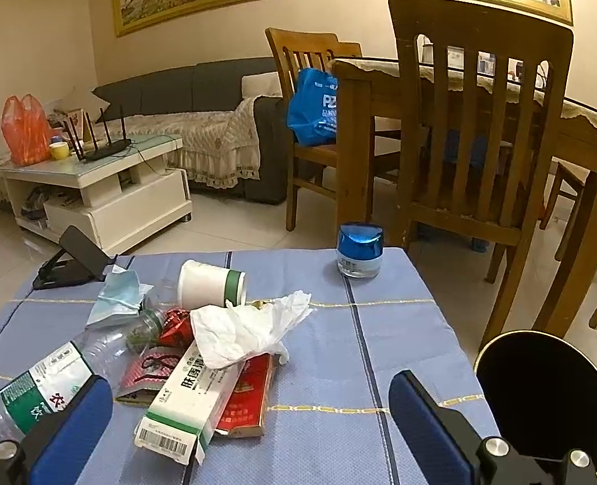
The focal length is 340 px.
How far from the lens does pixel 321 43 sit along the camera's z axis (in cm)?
144.3

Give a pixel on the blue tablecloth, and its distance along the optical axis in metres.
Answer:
(330, 366), 0.340 metres

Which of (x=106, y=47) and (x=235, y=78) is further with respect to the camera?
(x=106, y=47)

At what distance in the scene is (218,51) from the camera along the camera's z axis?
2519 millimetres

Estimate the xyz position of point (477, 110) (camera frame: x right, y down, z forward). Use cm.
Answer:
(42.2, -31.3, 68.2)

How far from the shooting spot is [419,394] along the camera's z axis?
0.295 feet

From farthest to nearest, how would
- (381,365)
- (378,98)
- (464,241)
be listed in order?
(464,241) > (378,98) > (381,365)

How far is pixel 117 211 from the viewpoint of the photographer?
1358mm

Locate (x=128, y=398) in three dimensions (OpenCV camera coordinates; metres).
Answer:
(-0.167, 0.154, 0.285)

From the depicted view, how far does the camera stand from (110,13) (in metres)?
2.69

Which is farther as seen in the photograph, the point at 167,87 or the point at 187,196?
the point at 167,87

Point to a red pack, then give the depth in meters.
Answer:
(246, 399), 0.271 meters

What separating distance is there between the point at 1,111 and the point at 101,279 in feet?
11.16

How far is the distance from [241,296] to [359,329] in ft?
0.47

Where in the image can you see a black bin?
(545, 394)

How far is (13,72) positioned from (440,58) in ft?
12.23

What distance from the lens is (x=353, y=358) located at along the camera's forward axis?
1.149 ft

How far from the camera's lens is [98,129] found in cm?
244.1

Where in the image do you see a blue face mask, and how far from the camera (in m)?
(120,296), 0.387 m

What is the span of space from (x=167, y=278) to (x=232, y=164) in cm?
144.7

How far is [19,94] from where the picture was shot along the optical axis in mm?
2376

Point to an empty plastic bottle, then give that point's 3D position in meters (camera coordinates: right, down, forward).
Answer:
(45, 388), at (-0.218, 0.124, 0.219)

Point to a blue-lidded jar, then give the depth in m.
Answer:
(361,249), 0.465 m
